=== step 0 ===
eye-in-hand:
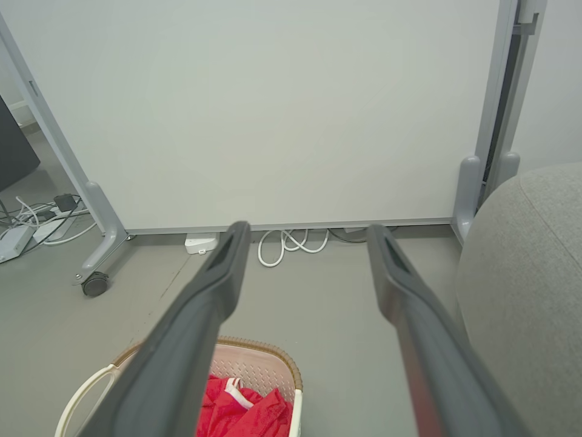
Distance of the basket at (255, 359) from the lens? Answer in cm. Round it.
The distance between the camera and the basket at (255, 359) comes out to 45 cm.
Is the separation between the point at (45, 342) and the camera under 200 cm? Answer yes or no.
Yes
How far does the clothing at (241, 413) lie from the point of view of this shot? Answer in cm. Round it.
The distance between the lens and the clothing at (241, 413) is 44 cm.
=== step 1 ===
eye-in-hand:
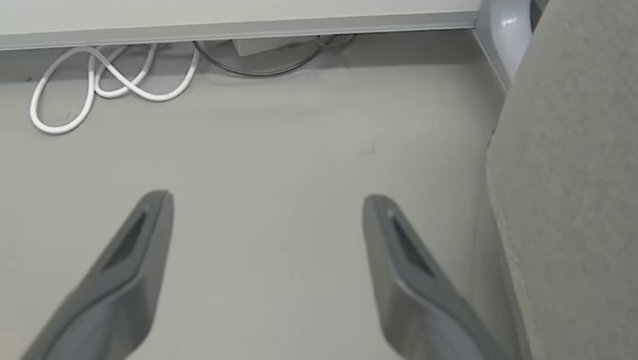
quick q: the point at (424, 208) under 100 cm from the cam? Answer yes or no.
Yes
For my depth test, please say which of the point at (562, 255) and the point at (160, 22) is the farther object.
Looking at the point at (562, 255) and the point at (160, 22), the one further back is the point at (160, 22).
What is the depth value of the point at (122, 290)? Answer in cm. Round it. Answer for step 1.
From the lens, the point at (122, 290) is about 8 cm away.
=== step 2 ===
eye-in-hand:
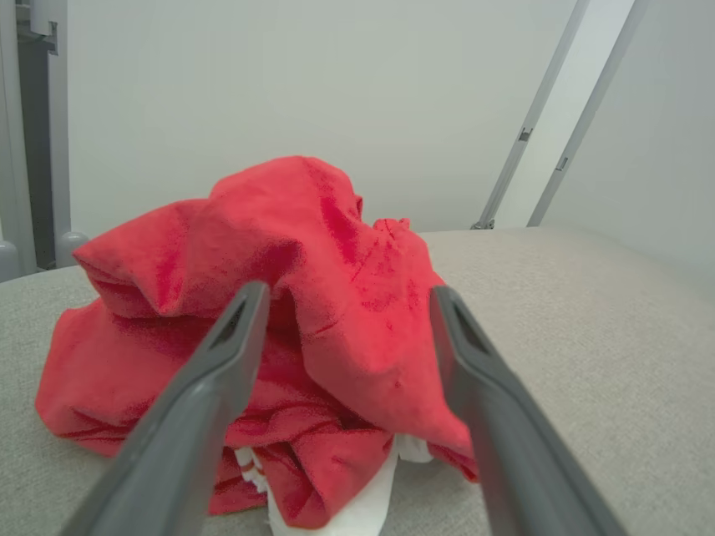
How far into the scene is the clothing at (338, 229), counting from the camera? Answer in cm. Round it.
The camera is separated from the clothing at (338, 229) by 15 cm.
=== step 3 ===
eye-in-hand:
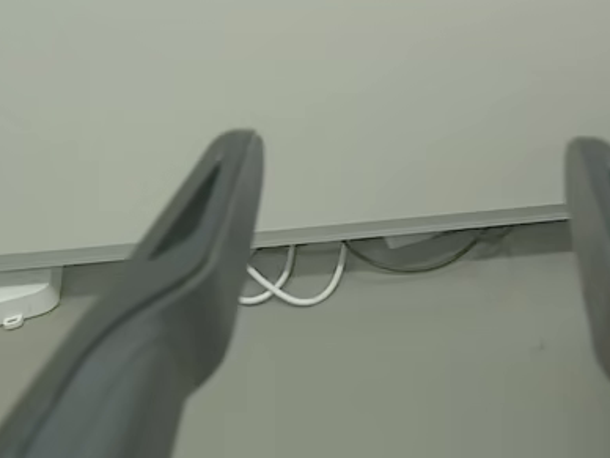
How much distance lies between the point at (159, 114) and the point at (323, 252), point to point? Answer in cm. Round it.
The Euclidean distance from the point at (159, 114) to the point at (323, 252) measures 27 cm.
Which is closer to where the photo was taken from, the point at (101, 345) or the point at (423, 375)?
Of the point at (101, 345) and the point at (423, 375), nearest the camera position is the point at (101, 345).
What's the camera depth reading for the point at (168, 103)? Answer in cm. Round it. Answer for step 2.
Relative to the camera, the point at (168, 103) sits at a depth of 55 cm.
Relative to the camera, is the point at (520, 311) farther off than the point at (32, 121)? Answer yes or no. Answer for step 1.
No
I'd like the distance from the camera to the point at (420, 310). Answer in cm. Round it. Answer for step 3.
From where the picture was taken, the point at (420, 310) is about 82 cm away.
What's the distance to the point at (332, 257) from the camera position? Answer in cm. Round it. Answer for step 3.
The range from the camera to the point at (332, 257) is 91 cm.
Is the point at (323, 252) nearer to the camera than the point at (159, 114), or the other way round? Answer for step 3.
Between the point at (159, 114) and the point at (323, 252), the one more in the foreground is the point at (159, 114).
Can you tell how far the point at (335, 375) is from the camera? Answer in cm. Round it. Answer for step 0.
The point at (335, 375) lies at roughly 53 cm from the camera.
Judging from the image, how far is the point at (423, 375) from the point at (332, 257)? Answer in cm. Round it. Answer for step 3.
The estimated distance from the point at (332, 257) to the point at (423, 375) is 21 cm.
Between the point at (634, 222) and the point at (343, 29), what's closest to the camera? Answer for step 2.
Comparing the point at (634, 222) with the point at (343, 29), the nearer to the camera is the point at (343, 29).
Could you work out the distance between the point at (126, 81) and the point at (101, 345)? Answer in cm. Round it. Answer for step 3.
The vector from the point at (126, 81) to the point at (101, 345) has a length of 70 cm.
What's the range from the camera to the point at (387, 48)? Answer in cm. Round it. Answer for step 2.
The scene depth at the point at (387, 48) is 72 cm.
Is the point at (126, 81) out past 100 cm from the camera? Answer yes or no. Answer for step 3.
No
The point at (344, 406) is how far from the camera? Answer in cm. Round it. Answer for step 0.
Looking through the camera, the point at (344, 406) is about 48 cm away.
